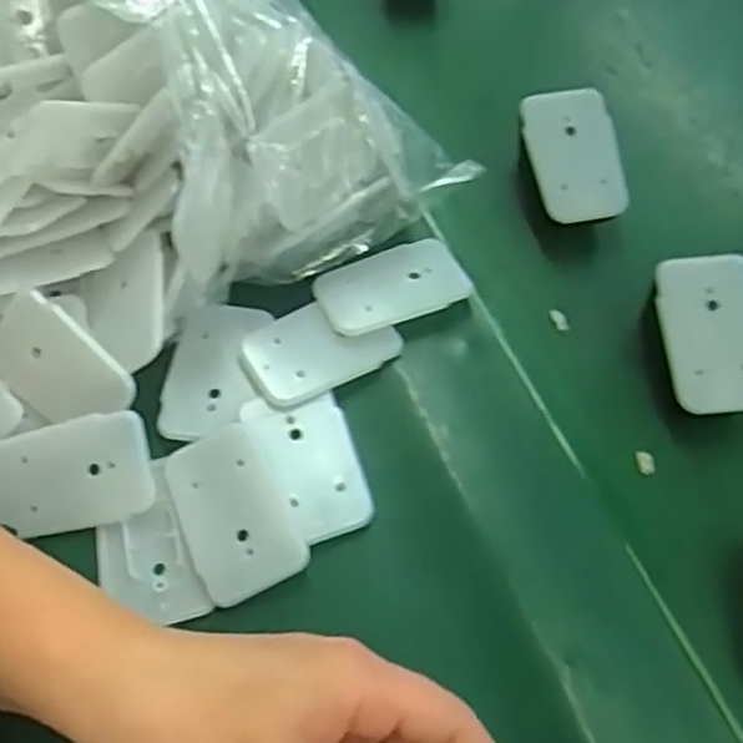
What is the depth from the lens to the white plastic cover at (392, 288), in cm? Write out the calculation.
Opposite edges: (323, 309), (459, 264)
True span parallel to the image plane ≈ 6.7 cm
Apparent span = √((459 - 323)² + (309 - 264)²) = 143 px
Focal length ≈ 780 px
Distance = focal length · true span / apparent span = 780 · 6.7 / 143 = 36.5 cm
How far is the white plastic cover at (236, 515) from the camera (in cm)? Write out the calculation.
Opposite edges: (198, 440), (265, 588)
True span parallel to the image plane ≈ 6.6 cm
Apparent span = √((265 - 198)² + (588 - 440)²) = 162 px
Distance = focal length · true span / apparent span = 780 · 6.6 / 162 = 31.8 cm
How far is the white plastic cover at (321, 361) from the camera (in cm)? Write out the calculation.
Opposite edges: (257, 388), (393, 327)
True span parallel to the image plane ≈ 6.7 cm
Apparent span = √((393 - 257)² + (388 - 327)²) = 149 px
Distance = focal length · true span / apparent span = 780 · 6.7 / 149 = 35.1 cm
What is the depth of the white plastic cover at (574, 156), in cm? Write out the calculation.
Opposite edges: (558, 91), (587, 222)
True span parallel to the image plane ≈ 6.6 cm
Apparent span = √((587 - 558)² + (222 - 91)²) = 134 px
Distance = focal length · true span / apparent span = 780 · 6.6 / 134 = 38.4 cm
